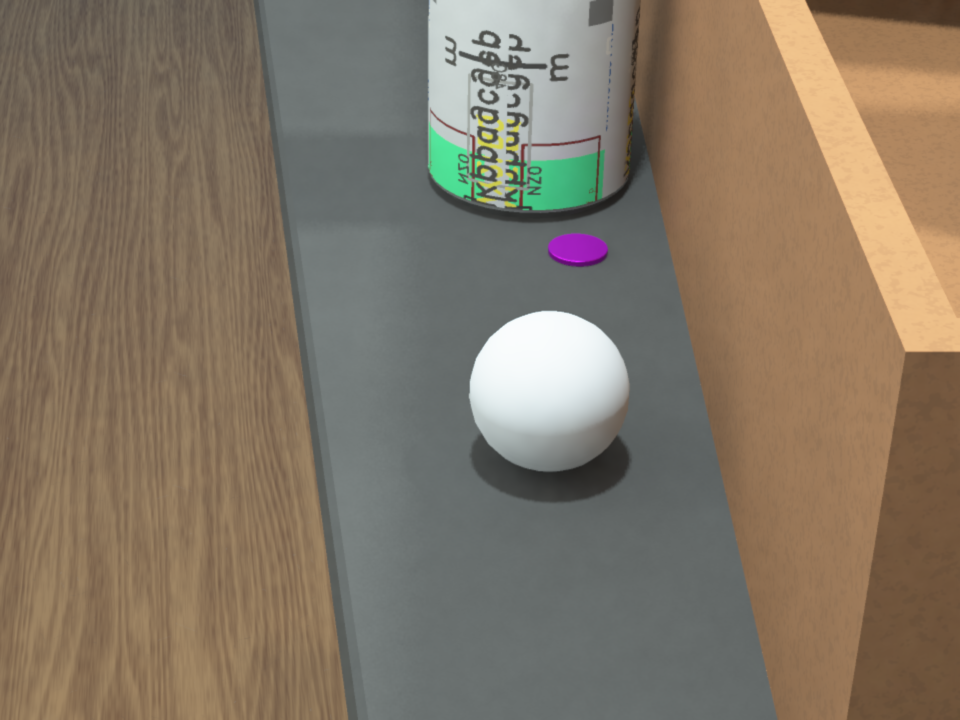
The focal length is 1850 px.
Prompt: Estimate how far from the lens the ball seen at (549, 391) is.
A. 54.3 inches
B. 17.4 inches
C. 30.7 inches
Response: B. 17.4 inches

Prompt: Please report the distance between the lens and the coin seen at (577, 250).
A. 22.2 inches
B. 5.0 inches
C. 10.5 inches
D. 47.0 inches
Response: A. 22.2 inches

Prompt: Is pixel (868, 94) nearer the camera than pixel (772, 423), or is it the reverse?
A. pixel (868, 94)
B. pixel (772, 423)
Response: B. pixel (772, 423)

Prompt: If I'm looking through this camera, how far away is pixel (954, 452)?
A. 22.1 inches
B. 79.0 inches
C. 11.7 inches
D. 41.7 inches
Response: C. 11.7 inches

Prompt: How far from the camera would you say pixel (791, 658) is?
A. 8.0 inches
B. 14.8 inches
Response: B. 14.8 inches

